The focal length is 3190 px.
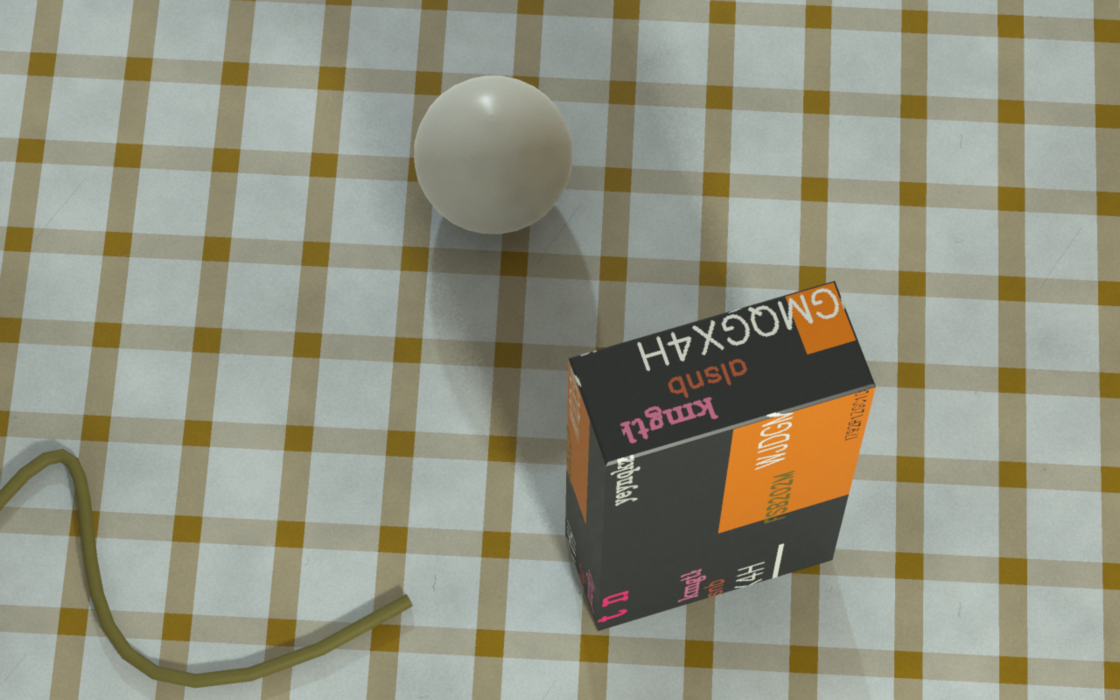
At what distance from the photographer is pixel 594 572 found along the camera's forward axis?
3.475ft

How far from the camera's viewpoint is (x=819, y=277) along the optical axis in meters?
1.15

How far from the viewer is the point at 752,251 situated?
115.7 cm

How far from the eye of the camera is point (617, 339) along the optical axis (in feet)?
3.75

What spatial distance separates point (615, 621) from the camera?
1.09 meters

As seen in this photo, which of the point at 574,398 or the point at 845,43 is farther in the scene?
the point at 845,43

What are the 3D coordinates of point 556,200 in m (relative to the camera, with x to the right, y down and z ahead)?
(-0.001, -0.053, 1.136)

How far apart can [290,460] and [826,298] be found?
0.778 ft

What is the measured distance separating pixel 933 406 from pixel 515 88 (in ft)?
0.61

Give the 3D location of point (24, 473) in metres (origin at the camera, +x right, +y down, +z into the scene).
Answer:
(-0.188, 0.043, 1.116)

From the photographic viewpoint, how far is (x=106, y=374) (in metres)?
1.14

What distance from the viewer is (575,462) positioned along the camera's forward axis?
3.363ft

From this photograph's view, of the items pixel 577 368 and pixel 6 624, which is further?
pixel 6 624

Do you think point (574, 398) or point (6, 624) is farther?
point (6, 624)

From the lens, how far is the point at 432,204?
3.726 feet

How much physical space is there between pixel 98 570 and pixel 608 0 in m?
0.29

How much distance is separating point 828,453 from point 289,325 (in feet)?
0.76

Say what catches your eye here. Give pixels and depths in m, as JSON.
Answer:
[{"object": "box", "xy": [713, 453], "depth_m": 0.974}]
